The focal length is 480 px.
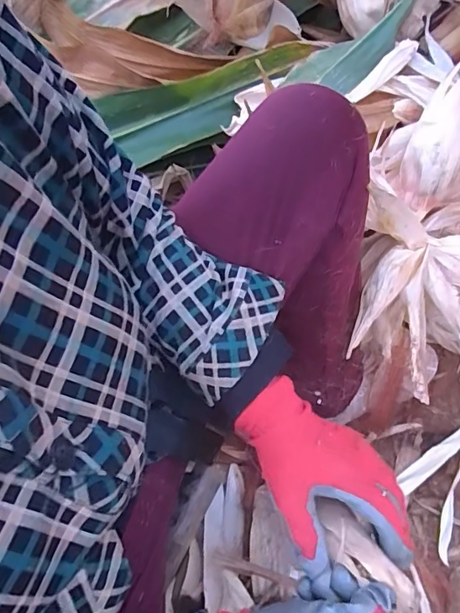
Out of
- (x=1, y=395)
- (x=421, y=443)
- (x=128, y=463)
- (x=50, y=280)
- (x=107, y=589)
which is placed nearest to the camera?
(x=1, y=395)

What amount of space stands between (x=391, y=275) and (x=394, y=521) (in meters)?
0.28

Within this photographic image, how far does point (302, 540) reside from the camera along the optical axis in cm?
35.1

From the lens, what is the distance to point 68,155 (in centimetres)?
30.2

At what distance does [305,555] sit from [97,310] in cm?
22.9

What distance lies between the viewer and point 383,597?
328 mm

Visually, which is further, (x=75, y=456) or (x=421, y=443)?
(x=421, y=443)

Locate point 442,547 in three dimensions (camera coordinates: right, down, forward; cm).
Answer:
(26.8, 30.0, 59.8)

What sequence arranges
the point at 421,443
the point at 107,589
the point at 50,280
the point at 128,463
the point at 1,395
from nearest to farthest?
1. the point at 1,395
2. the point at 50,280
3. the point at 128,463
4. the point at 107,589
5. the point at 421,443

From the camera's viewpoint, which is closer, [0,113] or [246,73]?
[0,113]

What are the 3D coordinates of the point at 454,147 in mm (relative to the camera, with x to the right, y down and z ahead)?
(284, -201, 575)

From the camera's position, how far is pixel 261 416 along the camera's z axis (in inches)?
14.87

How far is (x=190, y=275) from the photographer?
395 mm

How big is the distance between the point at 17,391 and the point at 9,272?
2.31 inches

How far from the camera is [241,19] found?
620 mm

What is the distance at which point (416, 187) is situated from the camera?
0.61 m

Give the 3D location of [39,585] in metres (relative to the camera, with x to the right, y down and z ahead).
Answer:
(-0.098, 0.145, 0.266)

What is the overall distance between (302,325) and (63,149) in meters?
0.32

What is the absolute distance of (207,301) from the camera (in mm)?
394

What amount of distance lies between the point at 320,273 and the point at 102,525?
0.980 feet

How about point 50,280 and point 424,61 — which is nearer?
point 50,280

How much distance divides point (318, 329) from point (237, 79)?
38.5cm

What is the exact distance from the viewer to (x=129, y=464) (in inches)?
11.80
